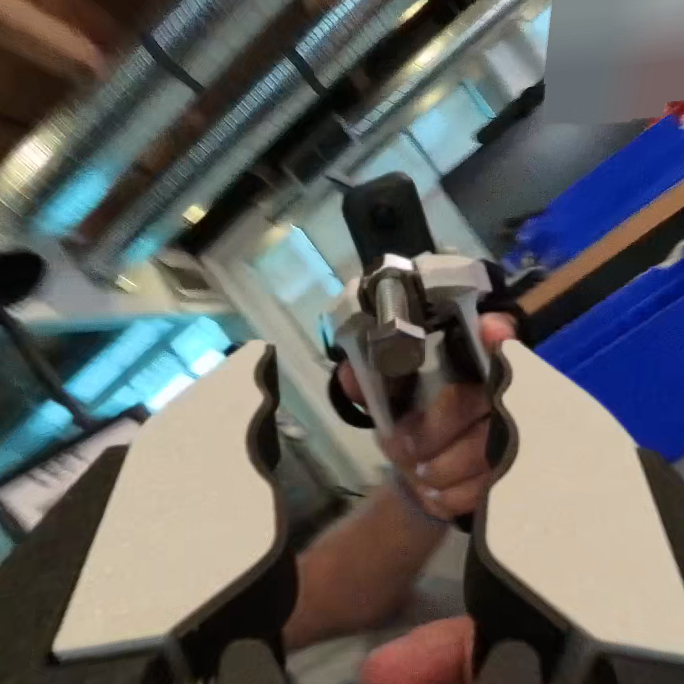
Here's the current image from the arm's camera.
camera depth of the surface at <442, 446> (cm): 23.2
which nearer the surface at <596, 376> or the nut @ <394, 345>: nut @ <394, 345>
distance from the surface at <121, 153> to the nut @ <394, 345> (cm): 343.5
